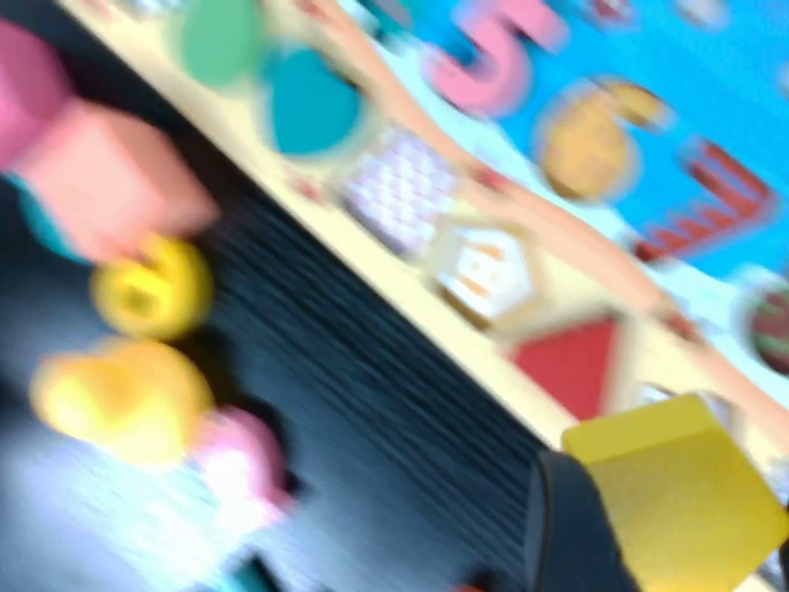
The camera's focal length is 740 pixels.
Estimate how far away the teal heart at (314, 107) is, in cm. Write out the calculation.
Real size ~ 3.1 cm
Edges: (308, 48), (320, 151)
Size in the image = sqrt((320 - 308)**2 + (151 - 48)**2) = 104 px
Distance from the camera = focal length * real size / size in the image = 740 * 3.1 / 104 = 22.1 cm
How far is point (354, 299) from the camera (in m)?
0.24
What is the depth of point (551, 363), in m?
0.22
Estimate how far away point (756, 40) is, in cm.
19.1
